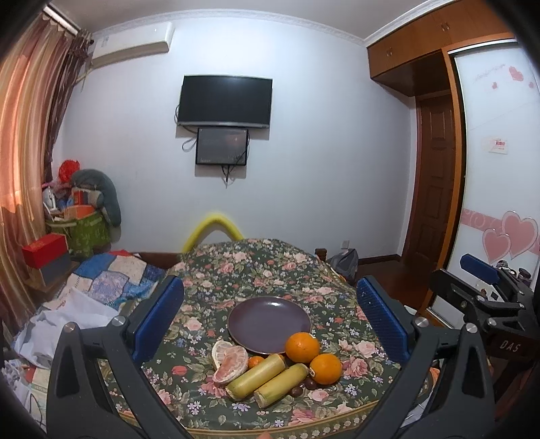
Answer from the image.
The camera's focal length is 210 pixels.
Tell me the distance from the viewpoint to the table @ <236, 270>. (in metres) Tell me briefly.
That's 0.77 m.

What's the depth of the spot at pixel <180, 186> in this frame in metres? Tell me briefly.
The camera is 1.54 m from the spot at pixel <180, 186>.

How far does the small tangerine @ <255, 362> lie from the point of view of this shot in metres? Tell me briefly.
Approximately 0.31 m.

